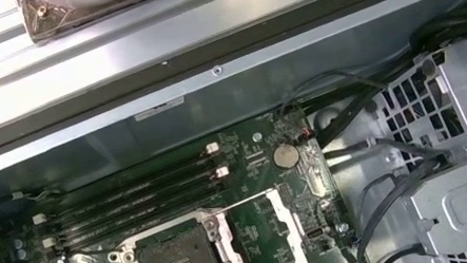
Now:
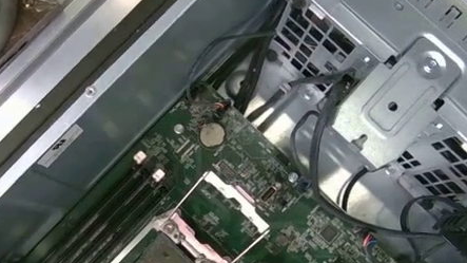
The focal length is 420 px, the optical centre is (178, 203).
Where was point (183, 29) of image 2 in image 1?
[319, 49]
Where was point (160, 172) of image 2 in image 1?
[225, 170]
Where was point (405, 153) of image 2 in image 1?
[462, 252]
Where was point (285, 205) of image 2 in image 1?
[325, 250]
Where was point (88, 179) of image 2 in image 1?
[156, 147]
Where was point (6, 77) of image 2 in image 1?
[116, 22]
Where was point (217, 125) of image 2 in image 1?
[294, 149]
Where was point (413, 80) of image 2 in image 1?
out of view
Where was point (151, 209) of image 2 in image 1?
[199, 200]
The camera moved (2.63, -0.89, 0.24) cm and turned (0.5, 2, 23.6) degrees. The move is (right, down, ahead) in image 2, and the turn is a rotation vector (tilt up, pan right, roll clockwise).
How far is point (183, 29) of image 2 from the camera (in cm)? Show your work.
Match in image 1: (319, 49)
Lens distortion: small
Without the rotation = (319, 49) rotated by (-0.5, -2, -23.6) degrees = (231, 14)
Parallax in x = 231 − 183 = 48 px
Pixels from centre = 231 − 178 = 53 px
Depth = (focal length × move right − pixels from centre × move ahead) ÷ parallax = (420 × 2.63 − 53 × 0.24) ÷ 48 = (1104.6 − 12.72) ÷ 48 = 1091.88 ÷ 48 = 22.7 cm
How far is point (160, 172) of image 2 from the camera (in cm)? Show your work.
Match in image 1: (225, 170)
Lens distortion: small
Without the rotation = (225, 170) rotated by (-0.5, -2, -23.6) degrees = (194, 161)
Parallax in x = 194 − 160 = 34 px
Pixels from centre = 194 − 178 = 16 px
Depth = (focal length × move right − pixels from centre × move ahead) ÷ parallax = (420 × 2.63 − 16 × 0.24) ÷ 34 = (1104.6 − 3.84) ÷ 34 = 1100.76 ÷ 34 = 32.4 cm
